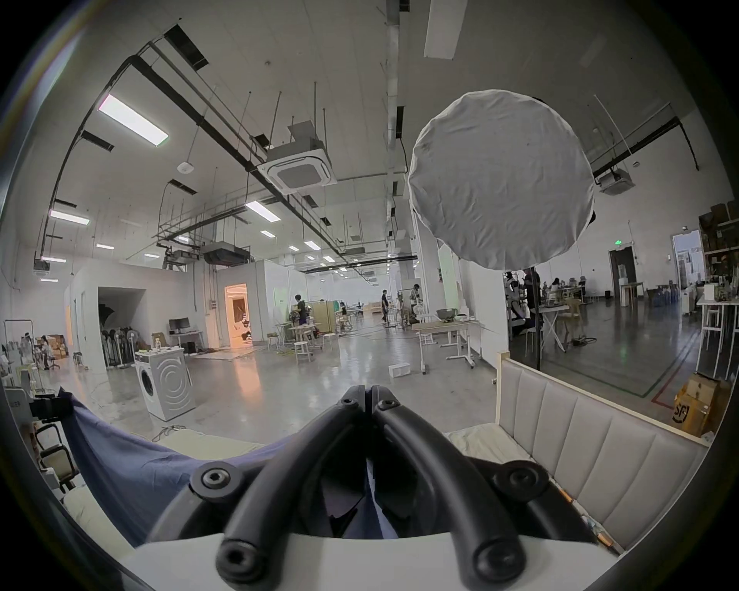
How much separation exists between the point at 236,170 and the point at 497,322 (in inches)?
269.51

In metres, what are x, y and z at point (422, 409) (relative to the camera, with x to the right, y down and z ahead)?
(0.550, 1.189, 2.049)

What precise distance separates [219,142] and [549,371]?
18.123 feet

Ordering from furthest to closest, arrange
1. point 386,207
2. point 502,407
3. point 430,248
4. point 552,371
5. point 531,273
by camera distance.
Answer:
1. point 386,207
2. point 430,248
3. point 552,371
4. point 531,273
5. point 502,407

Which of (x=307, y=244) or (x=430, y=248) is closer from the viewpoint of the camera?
(x=430, y=248)

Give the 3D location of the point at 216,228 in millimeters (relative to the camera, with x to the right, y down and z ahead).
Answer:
(-5615, -2471, 6512)

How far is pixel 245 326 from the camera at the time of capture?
274.71 inches

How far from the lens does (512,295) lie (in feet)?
13.978

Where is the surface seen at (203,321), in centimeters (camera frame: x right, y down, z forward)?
(-578.4, 91.5, 616.1)

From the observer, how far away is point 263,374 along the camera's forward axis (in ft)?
12.603

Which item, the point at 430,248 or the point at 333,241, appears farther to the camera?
the point at 333,241

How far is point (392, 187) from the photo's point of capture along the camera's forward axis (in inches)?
249.30

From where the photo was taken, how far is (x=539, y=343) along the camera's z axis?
1.083m

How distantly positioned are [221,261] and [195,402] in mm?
5645

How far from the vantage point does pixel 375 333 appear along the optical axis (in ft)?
23.361

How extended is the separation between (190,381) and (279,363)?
2561 millimetres

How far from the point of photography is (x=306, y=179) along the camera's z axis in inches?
124.13

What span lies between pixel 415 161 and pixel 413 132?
16.217 ft

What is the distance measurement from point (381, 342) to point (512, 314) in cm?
351.4

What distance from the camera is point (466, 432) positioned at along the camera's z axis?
0.885 meters

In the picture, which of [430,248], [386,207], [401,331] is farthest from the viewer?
[386,207]

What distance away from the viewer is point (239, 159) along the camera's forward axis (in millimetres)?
2614

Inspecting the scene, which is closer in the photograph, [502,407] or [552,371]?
[502,407]
